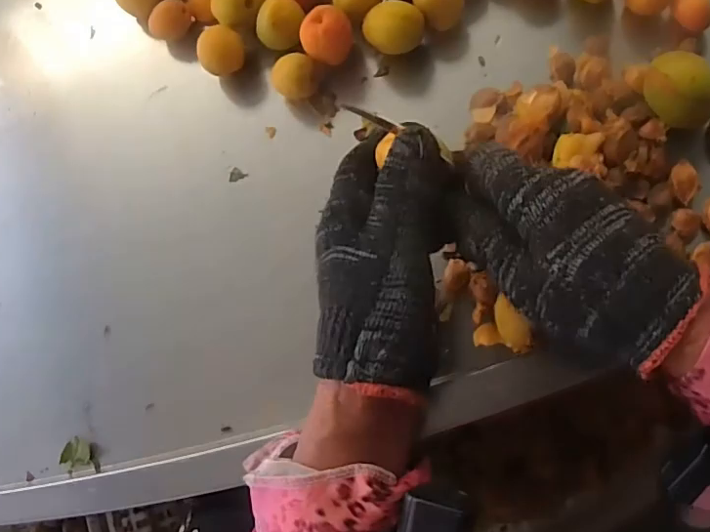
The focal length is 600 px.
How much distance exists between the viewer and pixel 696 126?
1.160 ft

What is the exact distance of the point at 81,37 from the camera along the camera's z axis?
5.555 meters

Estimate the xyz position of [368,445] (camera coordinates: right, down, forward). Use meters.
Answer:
(0.006, 0.083, 0.271)

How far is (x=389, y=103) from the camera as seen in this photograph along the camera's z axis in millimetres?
447

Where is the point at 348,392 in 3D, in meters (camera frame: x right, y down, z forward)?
(-0.003, 0.057, 0.267)

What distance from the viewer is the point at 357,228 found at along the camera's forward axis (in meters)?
0.285

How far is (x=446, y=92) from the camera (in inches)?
17.41

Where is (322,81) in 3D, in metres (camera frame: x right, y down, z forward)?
(-0.024, -0.133, 0.420)

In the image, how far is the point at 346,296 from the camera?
0.267m

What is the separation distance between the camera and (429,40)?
1.440ft

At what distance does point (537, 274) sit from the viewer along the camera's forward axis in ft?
0.824

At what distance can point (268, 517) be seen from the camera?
0.276m
